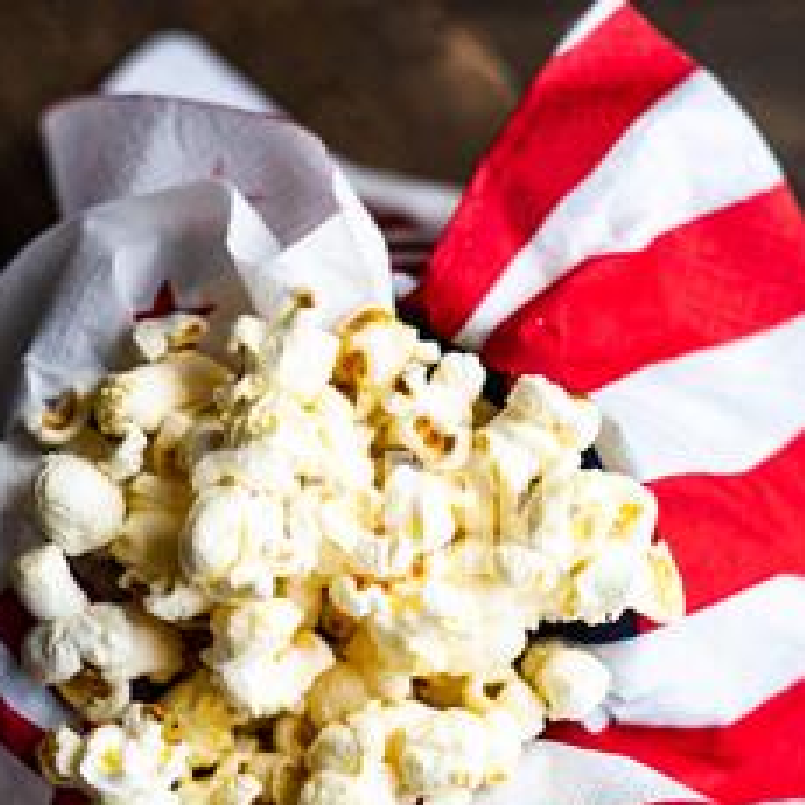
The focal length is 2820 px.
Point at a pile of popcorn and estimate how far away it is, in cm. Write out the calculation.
Location: (316, 582)
Endpoints: (29, 638), (652, 512)
Size in pixels = sqrt((652 - 29)^2 + (638 - 512)^2) = 636 px
Real size ≈ 13.0 cm
Distance from the camera = focal length * real size / size in pixels = 2820 * 13.0 / 636 = 57.6 cm
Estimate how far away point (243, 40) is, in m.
0.757
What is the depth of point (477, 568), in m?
0.570
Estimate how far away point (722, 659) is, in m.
0.631
